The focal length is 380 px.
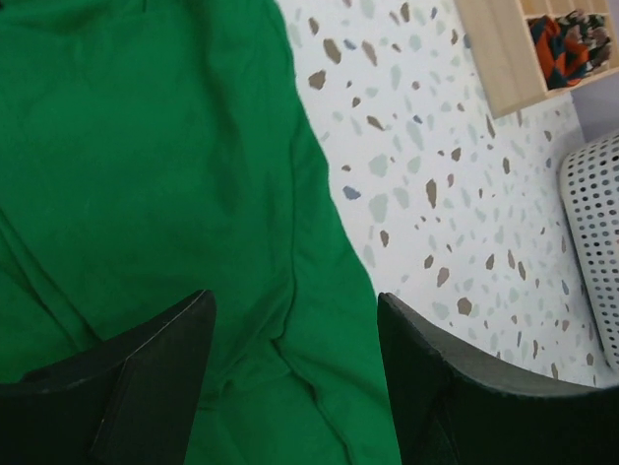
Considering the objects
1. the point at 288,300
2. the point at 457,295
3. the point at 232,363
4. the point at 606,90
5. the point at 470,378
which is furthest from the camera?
the point at 606,90

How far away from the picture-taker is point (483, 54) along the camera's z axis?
0.390 meters

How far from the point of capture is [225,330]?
193 millimetres

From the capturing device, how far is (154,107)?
7.52 inches

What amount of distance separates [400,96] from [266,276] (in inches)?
7.85

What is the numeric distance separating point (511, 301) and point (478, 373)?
34.7cm

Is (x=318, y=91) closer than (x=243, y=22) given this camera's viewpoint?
No

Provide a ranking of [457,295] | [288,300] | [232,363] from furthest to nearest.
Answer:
[457,295]
[288,300]
[232,363]

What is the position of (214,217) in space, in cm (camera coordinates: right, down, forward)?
(-4.9, -0.8, 19.9)

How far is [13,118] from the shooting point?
0.519 feet

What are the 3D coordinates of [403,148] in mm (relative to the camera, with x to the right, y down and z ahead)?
(76, -68, 309)

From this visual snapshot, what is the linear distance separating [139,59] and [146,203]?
2.85 inches

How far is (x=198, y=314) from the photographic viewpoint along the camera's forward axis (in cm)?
12.5

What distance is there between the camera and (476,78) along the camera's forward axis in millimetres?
395

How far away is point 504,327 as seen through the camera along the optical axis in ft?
1.179

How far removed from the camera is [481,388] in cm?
6.1

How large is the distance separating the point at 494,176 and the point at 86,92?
360mm

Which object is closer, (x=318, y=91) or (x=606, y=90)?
(x=318, y=91)

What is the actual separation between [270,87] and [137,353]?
0.174 metres

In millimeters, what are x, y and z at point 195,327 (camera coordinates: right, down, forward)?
(-36, 30, 122)

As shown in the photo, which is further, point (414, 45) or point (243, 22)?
point (414, 45)

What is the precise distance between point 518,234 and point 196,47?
1.170 ft

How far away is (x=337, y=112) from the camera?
0.272 metres
